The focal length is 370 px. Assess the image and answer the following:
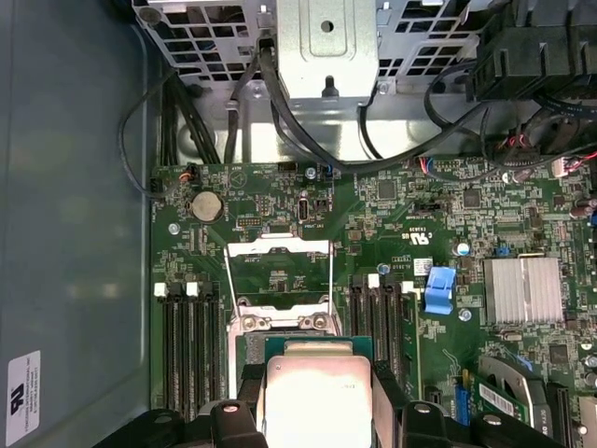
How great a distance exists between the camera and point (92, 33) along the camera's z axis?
18.7cm

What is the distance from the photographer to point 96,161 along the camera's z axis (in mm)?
190

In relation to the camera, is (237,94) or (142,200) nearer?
(142,200)

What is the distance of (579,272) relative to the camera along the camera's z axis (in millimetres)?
247

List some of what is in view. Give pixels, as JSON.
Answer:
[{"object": "cpu cover", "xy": [280, 243]}]

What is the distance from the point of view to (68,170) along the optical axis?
16.3 centimetres

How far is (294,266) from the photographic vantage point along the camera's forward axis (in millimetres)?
250

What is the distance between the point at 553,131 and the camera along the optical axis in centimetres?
25.1

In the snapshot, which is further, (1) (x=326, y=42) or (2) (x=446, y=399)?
(2) (x=446, y=399)

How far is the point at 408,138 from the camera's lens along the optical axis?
0.884 ft

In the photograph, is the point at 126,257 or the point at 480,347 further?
the point at 480,347

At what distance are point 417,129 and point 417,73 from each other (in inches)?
1.53

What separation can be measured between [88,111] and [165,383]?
0.171m

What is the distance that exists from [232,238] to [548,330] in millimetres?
220

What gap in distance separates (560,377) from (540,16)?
219 millimetres

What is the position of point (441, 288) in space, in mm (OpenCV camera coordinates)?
(96, 40, 243)

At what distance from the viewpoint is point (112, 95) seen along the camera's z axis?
20.7 centimetres

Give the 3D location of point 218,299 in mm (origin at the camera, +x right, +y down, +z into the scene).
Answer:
(-52, 48, 247)
